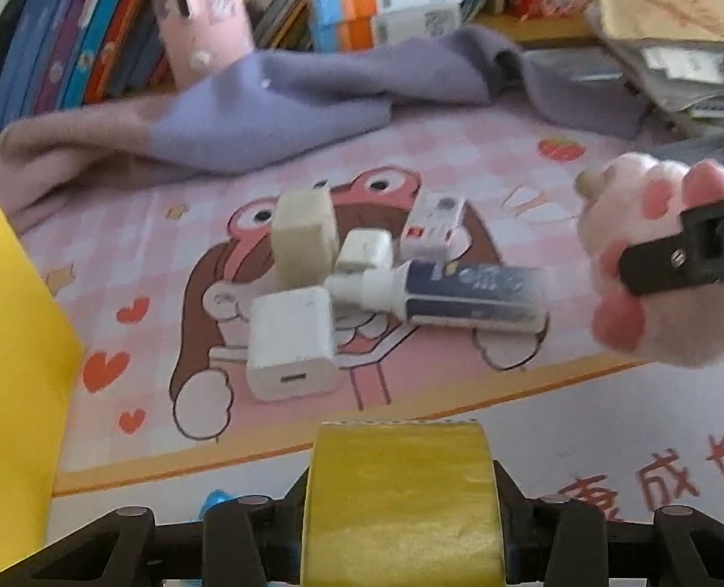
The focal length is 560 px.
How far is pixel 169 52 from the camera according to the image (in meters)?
0.48

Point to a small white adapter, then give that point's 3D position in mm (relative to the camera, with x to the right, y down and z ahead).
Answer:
(364, 252), at (1, -22, 307)

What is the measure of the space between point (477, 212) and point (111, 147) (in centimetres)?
31.4

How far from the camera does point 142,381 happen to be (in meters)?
0.30

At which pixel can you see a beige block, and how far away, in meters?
(304, 232), 0.294 meters

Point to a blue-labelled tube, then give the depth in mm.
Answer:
(453, 296), 270 mm

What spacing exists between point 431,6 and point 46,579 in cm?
54.3

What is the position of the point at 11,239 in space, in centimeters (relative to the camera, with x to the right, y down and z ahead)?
(-19.2, -3.3, 26.2)

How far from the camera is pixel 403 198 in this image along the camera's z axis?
0.39 metres

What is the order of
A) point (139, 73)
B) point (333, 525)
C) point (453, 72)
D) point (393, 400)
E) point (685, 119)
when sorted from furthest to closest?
1. point (139, 73)
2. point (453, 72)
3. point (685, 119)
4. point (393, 400)
5. point (333, 525)

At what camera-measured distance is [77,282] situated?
0.38m

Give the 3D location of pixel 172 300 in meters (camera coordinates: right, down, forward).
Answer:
(-0.122, 0.003, 0.346)

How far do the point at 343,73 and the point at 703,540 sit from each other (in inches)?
17.39

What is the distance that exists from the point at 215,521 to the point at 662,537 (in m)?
0.07

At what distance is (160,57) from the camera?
1.771 feet

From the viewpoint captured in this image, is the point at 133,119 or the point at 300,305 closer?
the point at 300,305

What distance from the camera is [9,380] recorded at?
0.24 m

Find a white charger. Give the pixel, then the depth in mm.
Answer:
(291, 344), 266 mm

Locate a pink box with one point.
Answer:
[198, 4]

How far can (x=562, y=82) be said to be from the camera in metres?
0.46

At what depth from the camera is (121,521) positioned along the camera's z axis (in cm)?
8.7

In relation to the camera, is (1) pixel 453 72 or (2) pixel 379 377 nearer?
(2) pixel 379 377
